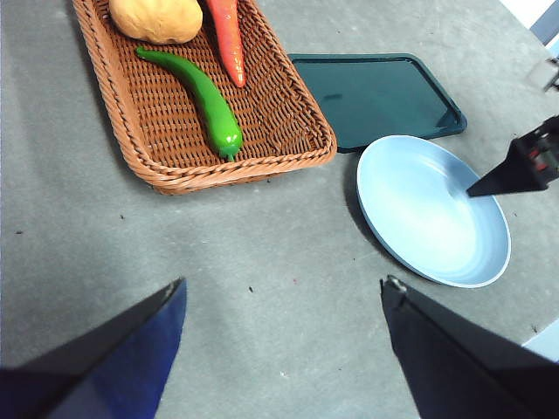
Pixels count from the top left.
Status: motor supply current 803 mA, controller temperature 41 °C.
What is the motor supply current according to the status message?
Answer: The motor supply current is 803 mA.
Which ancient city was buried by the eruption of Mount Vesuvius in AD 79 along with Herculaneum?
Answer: Pompeii
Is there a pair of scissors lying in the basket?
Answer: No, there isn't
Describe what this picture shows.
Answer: A brown woven basket holding a green pepper, a long red item and a yellowish lumpy item sits near a dark tray and a pale blue plate, with black gripper parts at the edges.
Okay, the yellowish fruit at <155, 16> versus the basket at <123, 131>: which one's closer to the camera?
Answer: the basket
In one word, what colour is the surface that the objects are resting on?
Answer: Grey
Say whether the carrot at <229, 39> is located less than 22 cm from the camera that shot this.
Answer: no
